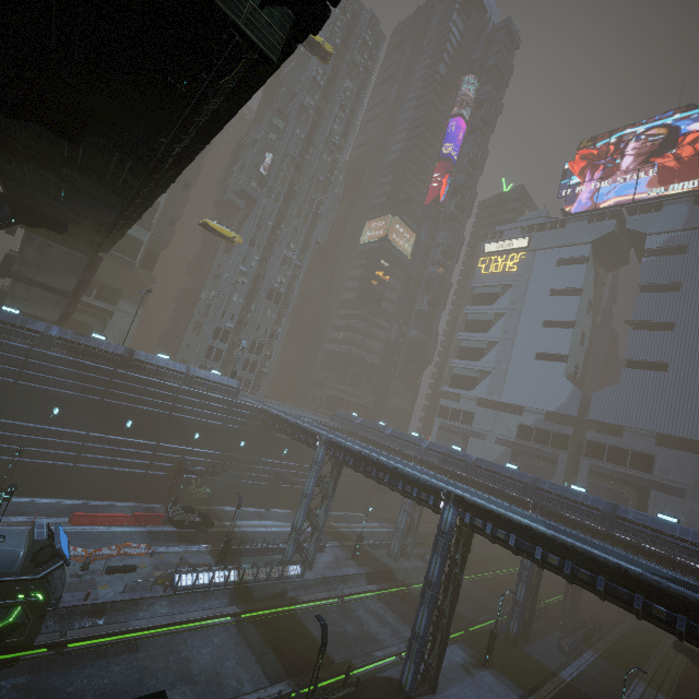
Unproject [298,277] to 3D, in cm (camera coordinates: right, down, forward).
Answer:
(-904, -1274, 6222)

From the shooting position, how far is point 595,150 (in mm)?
65375

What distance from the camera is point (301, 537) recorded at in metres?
38.4

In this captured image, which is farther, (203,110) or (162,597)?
(162,597)

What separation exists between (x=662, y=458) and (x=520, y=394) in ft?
65.0

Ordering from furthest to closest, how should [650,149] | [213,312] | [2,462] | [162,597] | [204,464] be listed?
[650,149]
[213,312]
[204,464]
[2,462]
[162,597]

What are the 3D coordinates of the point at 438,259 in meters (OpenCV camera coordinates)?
(19.85, -20.09, 77.94)

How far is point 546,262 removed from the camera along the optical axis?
214 feet

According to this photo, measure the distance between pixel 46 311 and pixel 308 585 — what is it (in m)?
36.9

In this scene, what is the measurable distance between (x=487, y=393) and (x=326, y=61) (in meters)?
55.2

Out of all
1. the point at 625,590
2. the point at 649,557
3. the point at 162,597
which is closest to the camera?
the point at 625,590

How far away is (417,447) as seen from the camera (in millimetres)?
41781

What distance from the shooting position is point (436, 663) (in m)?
21.9

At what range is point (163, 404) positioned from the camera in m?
35.1

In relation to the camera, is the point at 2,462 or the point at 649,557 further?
the point at 2,462

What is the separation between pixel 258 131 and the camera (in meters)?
61.4

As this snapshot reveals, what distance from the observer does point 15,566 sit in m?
15.7

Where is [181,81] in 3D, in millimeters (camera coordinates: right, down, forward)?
(-3358, -5370, 7000)

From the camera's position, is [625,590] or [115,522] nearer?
[625,590]

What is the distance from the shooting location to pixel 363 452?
28.2m

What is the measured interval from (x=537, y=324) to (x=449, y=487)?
50360 millimetres

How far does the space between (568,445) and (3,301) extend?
72295mm

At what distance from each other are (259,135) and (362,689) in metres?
66.2
